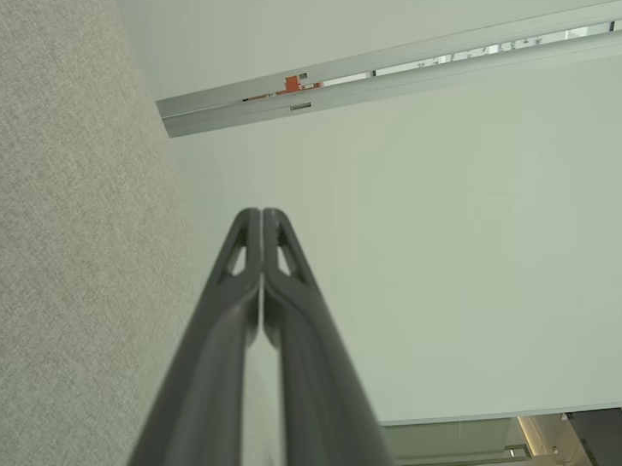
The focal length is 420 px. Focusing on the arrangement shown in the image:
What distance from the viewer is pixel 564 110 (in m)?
0.724

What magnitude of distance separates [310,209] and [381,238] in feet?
0.517

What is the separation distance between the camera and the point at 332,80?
67.9cm

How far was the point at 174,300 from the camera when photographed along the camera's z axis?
330mm

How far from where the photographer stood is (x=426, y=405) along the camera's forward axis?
47.03 inches

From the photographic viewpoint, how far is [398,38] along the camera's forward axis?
25.34 inches

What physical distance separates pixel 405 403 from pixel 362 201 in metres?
0.649

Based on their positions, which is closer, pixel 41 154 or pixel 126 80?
pixel 41 154

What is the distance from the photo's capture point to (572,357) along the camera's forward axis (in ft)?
3.564

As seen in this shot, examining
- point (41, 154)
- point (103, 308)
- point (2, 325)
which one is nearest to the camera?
point (2, 325)

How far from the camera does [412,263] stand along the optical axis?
0.905 meters

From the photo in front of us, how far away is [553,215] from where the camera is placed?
843 mm

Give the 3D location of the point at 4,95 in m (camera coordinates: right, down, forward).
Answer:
(-0.144, -0.065, 0.173)

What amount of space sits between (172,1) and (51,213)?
1.749ft

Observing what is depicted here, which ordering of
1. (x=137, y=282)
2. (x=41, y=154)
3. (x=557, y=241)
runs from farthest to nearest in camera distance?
(x=557, y=241)
(x=137, y=282)
(x=41, y=154)

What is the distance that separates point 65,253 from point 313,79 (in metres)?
0.556

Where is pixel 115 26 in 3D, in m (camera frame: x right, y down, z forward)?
(-0.150, -0.161, 0.293)

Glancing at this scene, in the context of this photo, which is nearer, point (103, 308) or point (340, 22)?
point (103, 308)

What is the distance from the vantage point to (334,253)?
88.6 cm

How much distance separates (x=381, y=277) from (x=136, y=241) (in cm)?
70.3

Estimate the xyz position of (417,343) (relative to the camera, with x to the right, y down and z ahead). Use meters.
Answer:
(0.246, 0.256, 1.047)

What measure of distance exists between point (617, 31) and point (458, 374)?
0.803 meters

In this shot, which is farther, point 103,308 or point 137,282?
point 137,282
